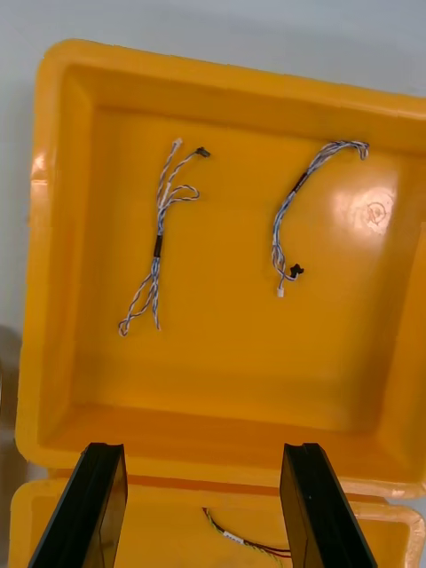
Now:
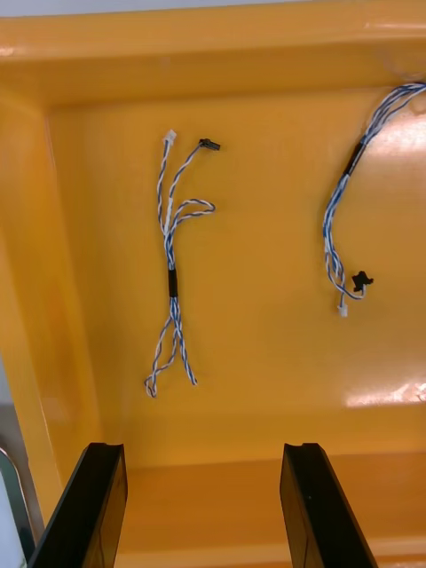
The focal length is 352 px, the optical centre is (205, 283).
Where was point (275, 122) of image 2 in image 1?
[250, 147]
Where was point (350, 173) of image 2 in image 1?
[296, 191]
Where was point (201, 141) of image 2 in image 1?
[197, 149]
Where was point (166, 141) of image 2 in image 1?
[174, 143]
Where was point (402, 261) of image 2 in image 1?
[326, 262]
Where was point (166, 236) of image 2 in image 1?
[160, 210]
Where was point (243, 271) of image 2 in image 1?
[211, 248]
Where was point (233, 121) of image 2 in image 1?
[222, 141]
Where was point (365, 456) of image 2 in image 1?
[285, 424]
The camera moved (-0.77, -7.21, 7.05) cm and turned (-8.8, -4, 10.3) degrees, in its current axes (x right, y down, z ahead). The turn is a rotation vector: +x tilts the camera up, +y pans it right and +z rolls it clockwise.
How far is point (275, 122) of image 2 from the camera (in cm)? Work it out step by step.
Match in image 1: (250, 147)
Lens distortion: small
Without the rotation = (250, 147) rotated by (8.8, 4, -10.3) degrees = (247, 70)
Shift in y = 70 - 122 = -52 px
Pixels from centre = 70 - 283 = -213 px
Depth = (focal length * move down - pixels from centre * move ahead) / shift = (352 * (-7.21) - (-213) * 7.05) / (-52) = (-2537.92 - (-1501.65)) / (-52) = -1036.27 / (-52) = 19.9 cm
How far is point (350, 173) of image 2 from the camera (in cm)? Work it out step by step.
Match in image 1: (296, 191)
Lens distortion: small
Without the rotation = (296, 191) rotated by (8.8, 4, -10.3) degrees = (304, 109)
Shift in y = 109 - 173 = -64 px
Pixels from centre = 109 - 283 = -174 px
Depth = (focal length * move down - pixels from centre * move ahead) / shift = (352 * (-7.21) - (-174) * 7.05) / (-64) = (-2537.92 - (-1226.7)) / (-64) = -1311.22 / (-64) = 20.5 cm
